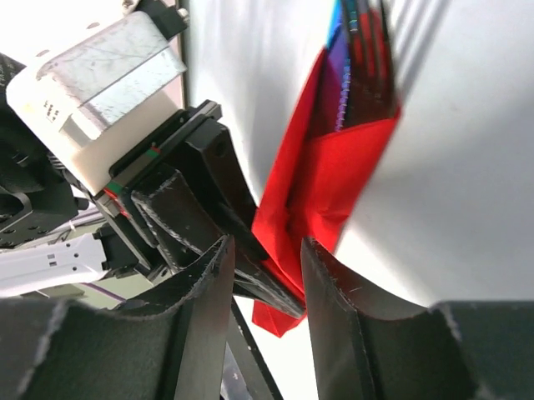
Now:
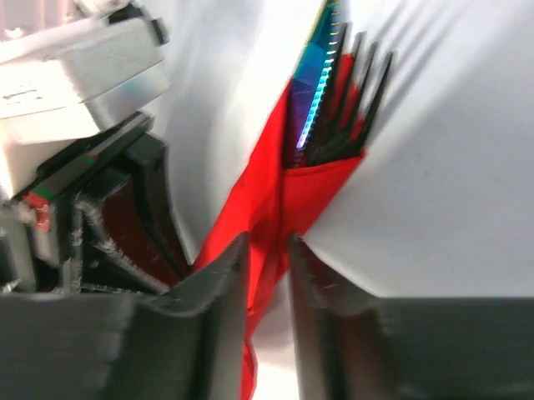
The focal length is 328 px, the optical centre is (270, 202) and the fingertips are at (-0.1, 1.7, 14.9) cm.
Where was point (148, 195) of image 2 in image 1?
[215, 180]
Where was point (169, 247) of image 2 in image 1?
[247, 228]
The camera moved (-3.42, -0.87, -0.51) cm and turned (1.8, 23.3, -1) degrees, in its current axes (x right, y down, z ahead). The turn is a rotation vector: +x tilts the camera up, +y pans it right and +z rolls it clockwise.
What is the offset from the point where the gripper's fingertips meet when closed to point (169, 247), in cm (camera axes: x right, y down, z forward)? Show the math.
Same point in image 1: (247, 228)
Lens distortion: small
Without the rotation = (247, 228) rotated by (-1.8, -23.3, 1) degrees = (100, 241)
Parallax in x = 100 − 169 = -69 px
Pixels from centre = 100 − 270 = -170 px
Depth = (focal length × move right − pixels from centre × move ahead) / parallax = (328 × (-3.42) − (-170) × (-0.51)) / (-69) = (-1121.76 − 86.7) / (-69) = -1208.46 / (-69) = 17.5 cm
Right of the camera = (x − centre x) × depth / focal length = (169 − 270) × 17.5 / 328 = -5.4 cm
Down from the camera = (y − centre y) × depth / focal length = (247 − 202) × 17.5 / 328 = 2.4 cm
Offset = (right, down, depth) − fingertips = (-5.4, 2.4, 17.5) − (-0.1, 1.7, 14.9) = (-5.3, 0.7, 2.6) cm
If I closed now, would that point be between the fingertips? no
